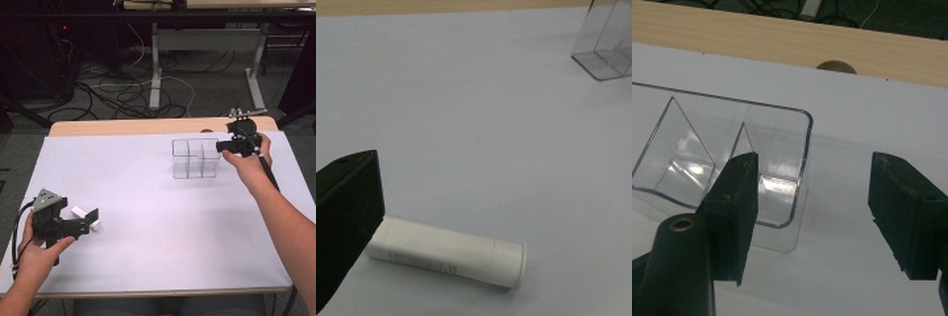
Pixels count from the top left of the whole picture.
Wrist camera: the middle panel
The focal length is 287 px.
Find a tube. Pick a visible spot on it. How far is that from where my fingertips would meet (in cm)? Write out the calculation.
Where the fingertips would meet: at (527, 163), depth ≈ 11.2 cm
Tube: at (448, 254), depth ≈ 15.5 cm
Ahead = object depth − fingertip depth = 15.5 − 11.2 = 4.3 cm
Right of the fingertips ≈ -3.9 cm
Down from the fingertips ≈ 5.0 cm
Distance = √(ahead² + right² + down²) = √(4.3² + (-3.9)² + 5.0²) = 7.7 cm
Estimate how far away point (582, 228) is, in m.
0.20
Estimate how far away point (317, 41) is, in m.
0.29
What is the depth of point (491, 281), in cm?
15.7
